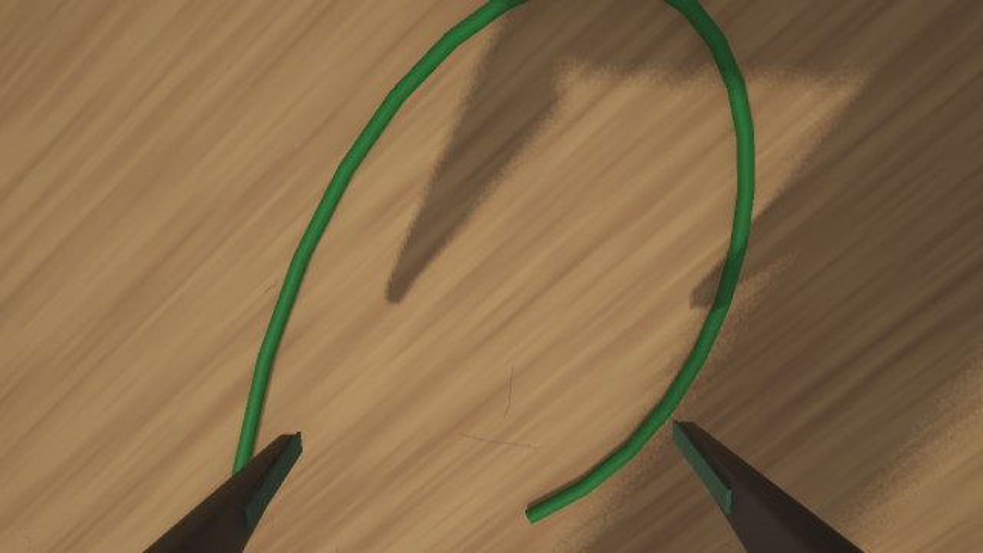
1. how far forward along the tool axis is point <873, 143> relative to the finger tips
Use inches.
1.5 in
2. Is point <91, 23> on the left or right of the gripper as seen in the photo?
left
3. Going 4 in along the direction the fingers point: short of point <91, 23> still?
nope
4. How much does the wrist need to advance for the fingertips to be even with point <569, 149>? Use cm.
4.5 cm
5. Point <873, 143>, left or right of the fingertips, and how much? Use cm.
11.4 cm right
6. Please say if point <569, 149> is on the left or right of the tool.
right
